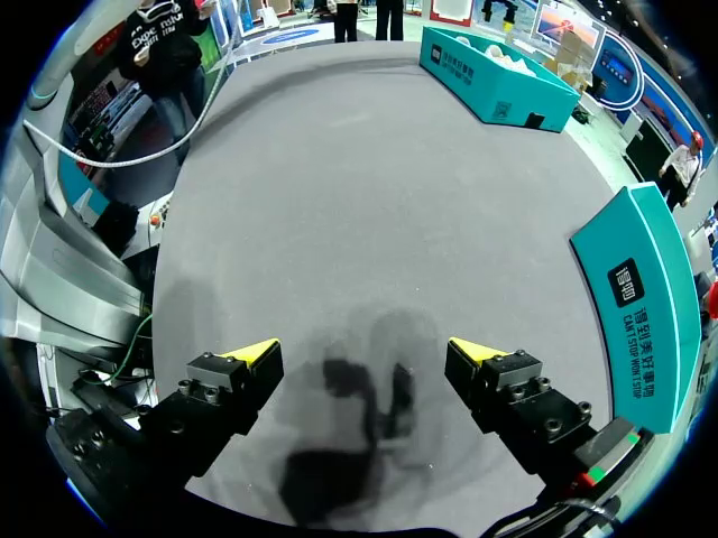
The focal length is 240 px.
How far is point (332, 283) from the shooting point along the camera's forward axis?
0.25 metres

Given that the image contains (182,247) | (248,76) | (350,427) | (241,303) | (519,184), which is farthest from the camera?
(248,76)

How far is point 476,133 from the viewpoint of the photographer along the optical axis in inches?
14.62

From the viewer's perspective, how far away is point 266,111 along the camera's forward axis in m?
0.41

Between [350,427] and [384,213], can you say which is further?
[384,213]

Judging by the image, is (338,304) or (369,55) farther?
(369,55)

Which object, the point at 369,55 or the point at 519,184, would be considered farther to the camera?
the point at 369,55

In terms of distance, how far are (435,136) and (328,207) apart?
0.774ft

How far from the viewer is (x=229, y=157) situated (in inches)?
13.87

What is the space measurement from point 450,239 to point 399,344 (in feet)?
0.45

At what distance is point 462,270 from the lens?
257mm

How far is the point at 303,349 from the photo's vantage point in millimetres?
223

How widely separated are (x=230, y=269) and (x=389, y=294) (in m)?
0.19

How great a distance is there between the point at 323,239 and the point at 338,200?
0.197 ft

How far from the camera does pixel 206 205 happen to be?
1.002 ft

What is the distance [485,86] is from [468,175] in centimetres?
22.7

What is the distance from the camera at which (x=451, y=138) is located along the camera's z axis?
1.184 ft

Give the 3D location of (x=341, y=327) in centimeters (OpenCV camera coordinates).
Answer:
(-2.2, 7.1, 23.2)

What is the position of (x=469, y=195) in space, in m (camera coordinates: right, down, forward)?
(0.149, -0.087, 0.304)

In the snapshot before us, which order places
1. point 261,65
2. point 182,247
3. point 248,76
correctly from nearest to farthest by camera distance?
1. point 182,247
2. point 248,76
3. point 261,65

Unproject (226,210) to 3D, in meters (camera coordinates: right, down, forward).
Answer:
(-0.199, -0.069, 0.300)

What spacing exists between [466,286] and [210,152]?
1.620 ft

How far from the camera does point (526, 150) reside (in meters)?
0.36
